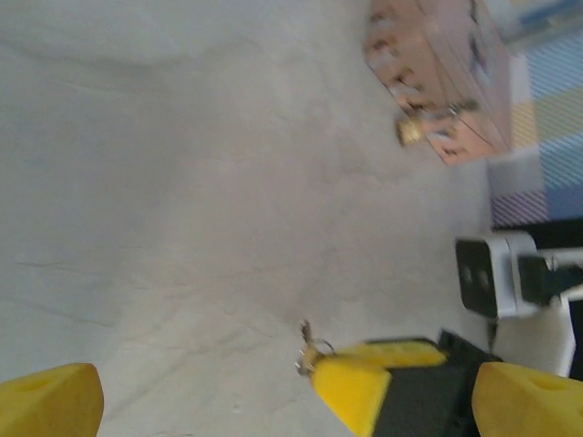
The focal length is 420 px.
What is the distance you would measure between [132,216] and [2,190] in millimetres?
64

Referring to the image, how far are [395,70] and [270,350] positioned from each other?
34.0 centimetres

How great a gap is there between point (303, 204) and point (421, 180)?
246mm

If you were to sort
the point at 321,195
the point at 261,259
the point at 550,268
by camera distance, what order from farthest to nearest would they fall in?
the point at 321,195, the point at 261,259, the point at 550,268

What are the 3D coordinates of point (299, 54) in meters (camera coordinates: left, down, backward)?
(-0.007, -0.148, -0.381)

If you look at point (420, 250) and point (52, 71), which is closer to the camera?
point (52, 71)

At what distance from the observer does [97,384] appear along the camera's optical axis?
0.091 meters

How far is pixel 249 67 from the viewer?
32.8cm

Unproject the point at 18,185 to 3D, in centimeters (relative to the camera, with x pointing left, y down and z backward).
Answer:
(12.8, -1.6, -19.5)

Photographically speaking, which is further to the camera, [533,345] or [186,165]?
[186,165]

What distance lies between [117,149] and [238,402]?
0.176 meters

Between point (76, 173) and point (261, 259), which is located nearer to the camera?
point (76, 173)

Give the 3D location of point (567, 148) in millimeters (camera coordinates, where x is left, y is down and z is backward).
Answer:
(-481, -122, -738)

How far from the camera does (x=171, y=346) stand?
24.3 centimetres

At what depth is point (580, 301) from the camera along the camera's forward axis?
566 mm

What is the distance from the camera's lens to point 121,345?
0.725 ft

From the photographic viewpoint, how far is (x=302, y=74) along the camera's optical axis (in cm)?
37.9

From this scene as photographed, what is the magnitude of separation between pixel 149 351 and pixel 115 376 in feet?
0.073

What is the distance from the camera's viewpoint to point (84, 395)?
8.4 cm

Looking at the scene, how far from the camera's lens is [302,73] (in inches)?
14.93

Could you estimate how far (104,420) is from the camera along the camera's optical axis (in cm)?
20.8

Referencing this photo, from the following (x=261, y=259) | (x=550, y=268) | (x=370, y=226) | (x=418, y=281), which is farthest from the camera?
(x=418, y=281)

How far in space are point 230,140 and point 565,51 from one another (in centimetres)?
75.4
